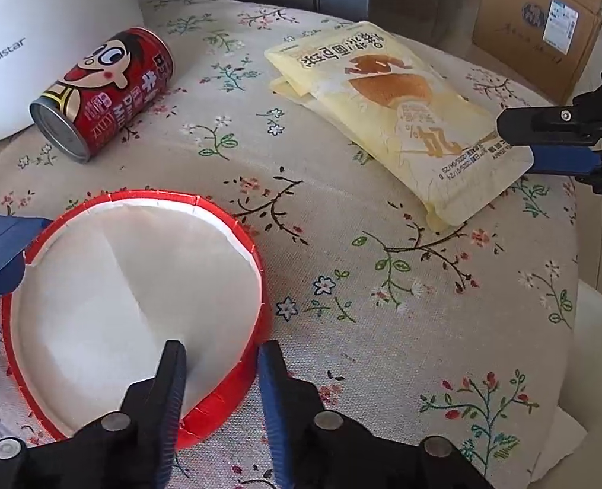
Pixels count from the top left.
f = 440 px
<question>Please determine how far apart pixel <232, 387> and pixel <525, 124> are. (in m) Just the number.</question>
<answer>0.174</answer>
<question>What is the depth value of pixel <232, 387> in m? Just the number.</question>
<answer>0.105</answer>
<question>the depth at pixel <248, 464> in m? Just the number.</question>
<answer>0.115</answer>
